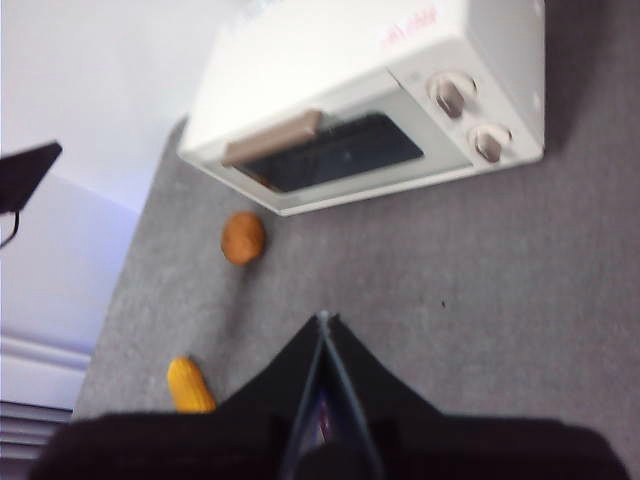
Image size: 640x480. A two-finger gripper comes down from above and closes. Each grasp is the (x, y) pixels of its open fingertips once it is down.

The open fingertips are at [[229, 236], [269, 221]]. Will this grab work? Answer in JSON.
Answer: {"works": true}

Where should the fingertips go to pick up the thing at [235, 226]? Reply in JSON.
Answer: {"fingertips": [[236, 267], [257, 213]]}

